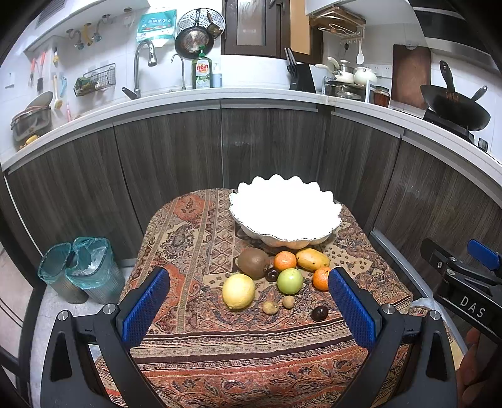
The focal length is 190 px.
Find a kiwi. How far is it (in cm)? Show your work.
Position in the image: (253, 260)
Endpoints: (241, 253), (265, 270)
Size in pixels = √((265 - 241)² + (270 - 253)²) = 29 px
Physical size ≈ 5.6 cm
Depth = focal length × physical size / size in pixels = 190 × 5.6 / 29 = 36.7 cm
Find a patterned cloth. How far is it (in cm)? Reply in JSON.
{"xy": [204, 354], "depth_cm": 23.1}
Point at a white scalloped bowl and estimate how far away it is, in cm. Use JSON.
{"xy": [297, 221], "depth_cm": 50.7}
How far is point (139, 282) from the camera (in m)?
0.33
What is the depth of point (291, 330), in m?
0.27
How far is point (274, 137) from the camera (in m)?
0.71
